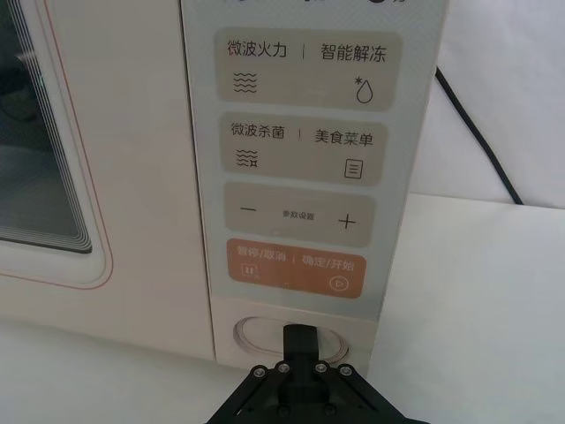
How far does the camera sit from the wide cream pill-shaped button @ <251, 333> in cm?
That's 17.5 cm.
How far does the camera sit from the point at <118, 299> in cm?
That's 18.6 cm.
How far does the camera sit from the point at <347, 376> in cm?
That's 14.0 cm.
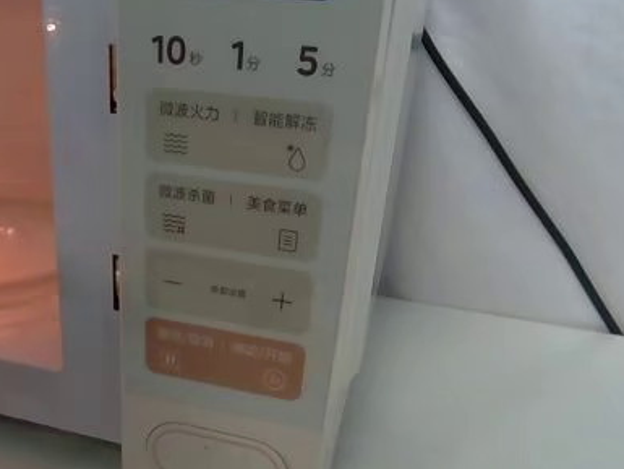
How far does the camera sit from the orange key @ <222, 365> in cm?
That's 22.6 cm.
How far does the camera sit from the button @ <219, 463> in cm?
That's 24.0 cm.
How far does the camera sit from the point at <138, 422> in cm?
That's 24.1 cm.
